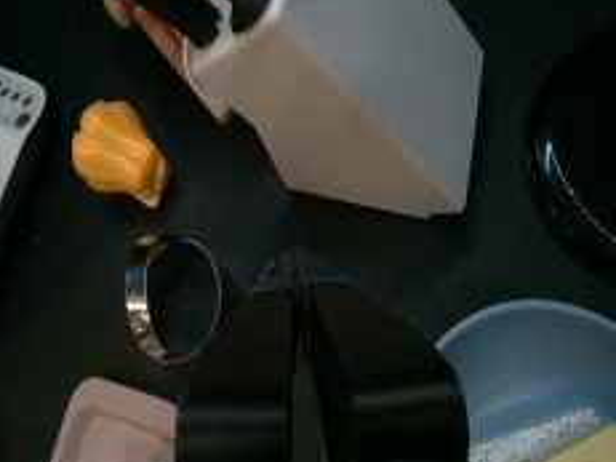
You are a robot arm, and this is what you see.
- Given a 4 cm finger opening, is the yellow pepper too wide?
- yes
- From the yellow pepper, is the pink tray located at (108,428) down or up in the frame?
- down
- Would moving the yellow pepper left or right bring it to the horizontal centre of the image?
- right
